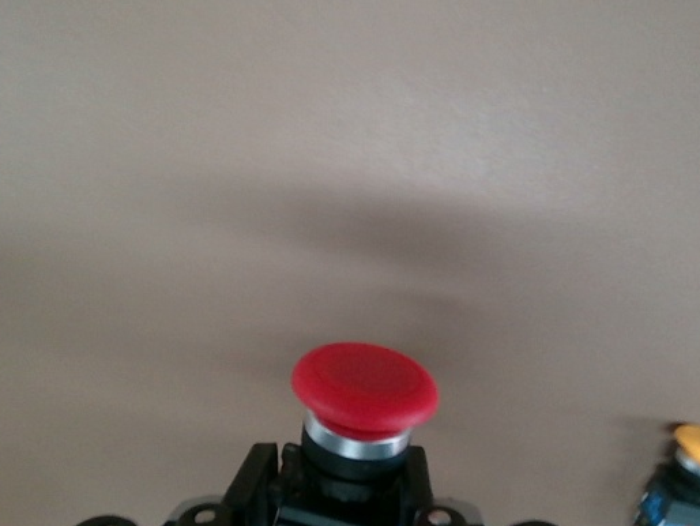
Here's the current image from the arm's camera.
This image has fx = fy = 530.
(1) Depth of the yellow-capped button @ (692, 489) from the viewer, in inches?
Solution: 11.9 in from the camera.
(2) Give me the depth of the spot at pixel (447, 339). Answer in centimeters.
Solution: It's 33.1 cm away.
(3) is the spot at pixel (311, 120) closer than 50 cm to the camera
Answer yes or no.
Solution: yes
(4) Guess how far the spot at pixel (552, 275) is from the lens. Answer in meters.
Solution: The spot at pixel (552, 275) sits about 0.316 m away.
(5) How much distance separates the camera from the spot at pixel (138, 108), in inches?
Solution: Roughly 13.2 in from the viewpoint.
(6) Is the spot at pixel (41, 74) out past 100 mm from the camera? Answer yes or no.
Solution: yes
